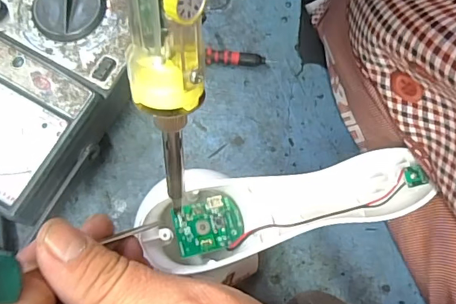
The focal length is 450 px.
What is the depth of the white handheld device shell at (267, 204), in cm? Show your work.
Edges: (139, 240), (416, 159)
Real size ≈ 16.1 cm
Size in the image = √((416 - 139)² + (240 - 159)²) = 289 px
Distance from the camera = focal length · real size / size in the image = 450 · 16.1 / 289 = 25.1 cm
